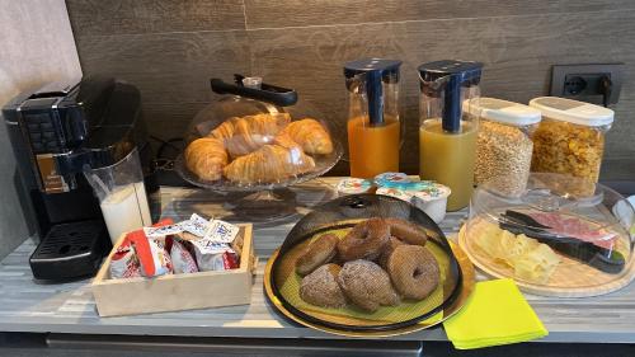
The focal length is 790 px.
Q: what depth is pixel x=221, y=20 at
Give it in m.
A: 1.53 metres.
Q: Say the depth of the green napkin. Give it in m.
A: 1.14 metres.
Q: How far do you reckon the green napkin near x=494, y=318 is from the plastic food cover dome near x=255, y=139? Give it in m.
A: 0.52 metres.
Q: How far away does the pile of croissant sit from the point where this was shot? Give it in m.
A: 1.38 metres.
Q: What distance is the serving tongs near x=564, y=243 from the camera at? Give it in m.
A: 1.26 metres.
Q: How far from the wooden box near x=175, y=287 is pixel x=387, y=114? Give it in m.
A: 0.54 metres.
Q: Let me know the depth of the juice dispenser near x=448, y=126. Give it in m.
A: 1.39 metres.
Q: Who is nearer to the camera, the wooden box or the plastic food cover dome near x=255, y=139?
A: The wooden box.
